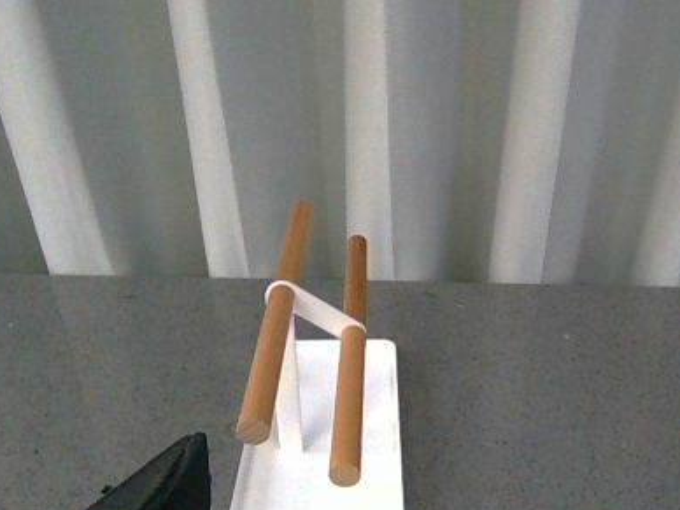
Comparing how far the spot at pixel (645, 460) and the spot at pixel (403, 27) are from the camera, the farther is the spot at pixel (403, 27).
